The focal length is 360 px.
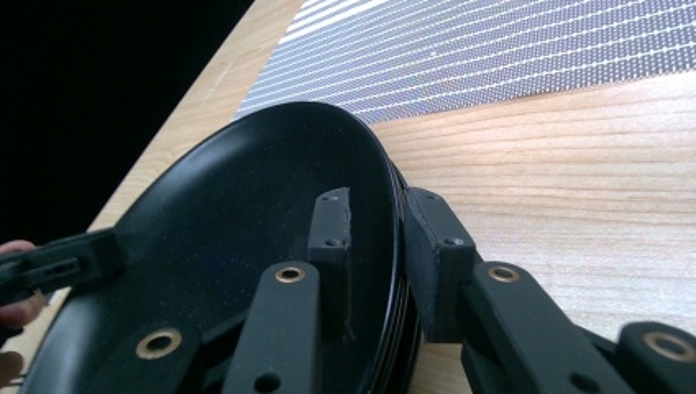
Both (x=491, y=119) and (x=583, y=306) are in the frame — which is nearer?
(x=583, y=306)

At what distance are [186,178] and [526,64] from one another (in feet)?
0.699

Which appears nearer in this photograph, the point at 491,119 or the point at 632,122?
the point at 632,122

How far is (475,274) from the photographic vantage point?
7.2cm

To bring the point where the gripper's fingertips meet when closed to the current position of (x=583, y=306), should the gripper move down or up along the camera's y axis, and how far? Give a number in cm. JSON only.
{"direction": "down", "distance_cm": 2.9}

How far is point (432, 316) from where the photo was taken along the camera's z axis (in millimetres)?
76

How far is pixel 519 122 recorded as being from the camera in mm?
166

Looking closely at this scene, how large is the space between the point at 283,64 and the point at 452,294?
33.4 centimetres

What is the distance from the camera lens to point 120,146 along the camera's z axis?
0.969 meters

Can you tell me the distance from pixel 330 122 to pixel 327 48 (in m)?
0.176

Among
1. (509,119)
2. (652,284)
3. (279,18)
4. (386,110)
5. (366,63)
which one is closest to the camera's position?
(652,284)

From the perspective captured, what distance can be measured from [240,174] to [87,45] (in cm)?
99.1

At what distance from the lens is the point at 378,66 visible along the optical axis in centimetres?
26.0

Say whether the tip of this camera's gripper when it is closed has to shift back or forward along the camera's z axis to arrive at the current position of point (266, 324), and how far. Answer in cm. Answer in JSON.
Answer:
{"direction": "back", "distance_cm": 5.3}

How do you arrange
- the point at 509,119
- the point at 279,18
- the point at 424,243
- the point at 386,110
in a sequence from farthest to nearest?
the point at 279,18
the point at 386,110
the point at 509,119
the point at 424,243

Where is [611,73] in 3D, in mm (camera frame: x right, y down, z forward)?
(115, -54, 154)

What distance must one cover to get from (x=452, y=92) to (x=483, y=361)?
0.166 m

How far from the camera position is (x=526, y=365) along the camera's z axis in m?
0.050

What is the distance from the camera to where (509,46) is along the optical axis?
0.197 meters

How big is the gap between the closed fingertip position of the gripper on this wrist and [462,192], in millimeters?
66

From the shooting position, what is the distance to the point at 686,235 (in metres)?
0.110

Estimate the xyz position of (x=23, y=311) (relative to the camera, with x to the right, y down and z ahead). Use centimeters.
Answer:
(-20.4, 7.2, 22.4)

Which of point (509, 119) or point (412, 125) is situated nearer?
point (509, 119)

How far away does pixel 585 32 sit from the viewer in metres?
0.175

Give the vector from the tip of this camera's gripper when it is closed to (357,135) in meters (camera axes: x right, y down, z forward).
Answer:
(-0.005, -0.034, 0.047)

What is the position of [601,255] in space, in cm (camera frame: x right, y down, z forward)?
(8.5, 2.0, 11.9)
